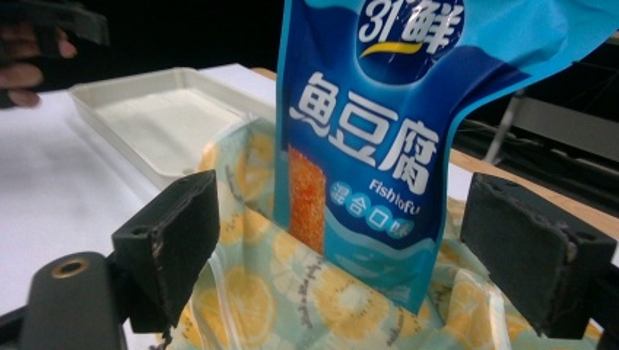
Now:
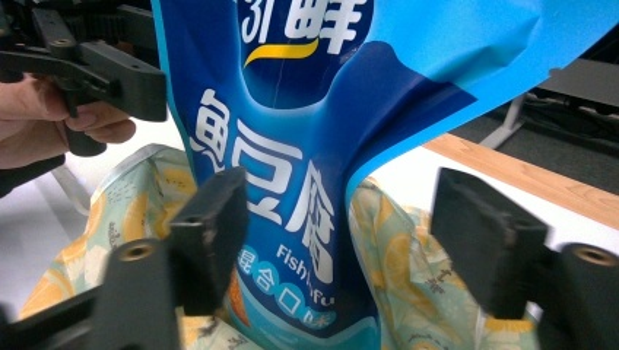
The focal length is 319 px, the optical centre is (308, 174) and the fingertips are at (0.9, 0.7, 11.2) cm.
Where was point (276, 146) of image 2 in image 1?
[380, 110]
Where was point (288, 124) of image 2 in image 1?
[391, 95]
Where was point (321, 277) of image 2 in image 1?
[416, 190]
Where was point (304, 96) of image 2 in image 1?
[406, 78]
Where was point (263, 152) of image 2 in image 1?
[370, 113]
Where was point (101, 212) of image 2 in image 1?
[215, 157]
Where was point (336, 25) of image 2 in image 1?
[435, 35]
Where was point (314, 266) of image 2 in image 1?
[409, 184]
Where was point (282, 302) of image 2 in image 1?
[372, 220]
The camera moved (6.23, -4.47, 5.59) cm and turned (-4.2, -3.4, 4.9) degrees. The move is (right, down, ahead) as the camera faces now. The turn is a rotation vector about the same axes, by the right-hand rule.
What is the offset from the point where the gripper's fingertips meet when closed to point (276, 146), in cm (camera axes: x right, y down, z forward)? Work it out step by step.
In image 1: (380, 110)
Lens distortion: small
With the camera's turn undone = (380, 110) rotated by (4.2, 3.4, -4.9) degrees = (395, 77)
Shift in x = 395 - 276 = 119 px
Pixels from centre = 395 - 308 = 87 px
Depth = (focal length * move right - pixels from centre * move ahead) / shift = (319 * 6.23 - 87 * 5.59) / 119 = (1987.37 - 486.33) / 119 = 1501.04 / 119 = 12.6 cm
Right of the camera = (x - centre x) * depth / focal length = (276 - 308) * 12.6 / 319 = -1.3 cm
Down from the camera = (y - centre y) * depth / focal length = (146 - 174) * 12.6 / 319 = -1.1 cm
Offset = (right, down, depth) - fingertips = (-1.3, -1.1, 12.6) - (0.9, 0.7, 11.2) = (-2.2, -1.8, 1.4) cm
Between the fingers? no
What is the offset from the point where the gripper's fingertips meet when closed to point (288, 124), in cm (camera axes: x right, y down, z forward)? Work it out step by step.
In image 1: (391, 95)
Lens distortion: small
With the camera's turn undone = (391, 95) rotated by (4.2, 3.4, -4.9) degrees = (405, 60)
Shift in x = 405 - 288 = 117 px
Pixels from centre = 405 - 308 = 97 px
Depth = (focal length * move right - pixels from centre * move ahead) / shift = (319 * 6.23 - 97 * 5.59) / 117 = (1987.37 - 542.23) / 117 = 1445.14 / 117 = 12.4 cm
Right of the camera = (x - centre x) * depth / focal length = (288 - 308) * 12.4 / 319 = -0.8 cm
Down from the camera = (y - centre y) * depth / focal length = (124 - 174) * 12.4 / 319 = -1.9 cm
Offset = (right, down, depth) - fingertips = (-0.8, -1.9, 12.4) - (0.9, 0.7, 11.2) = (-1.7, -2.6, 1.2) cm
Between the fingers? no
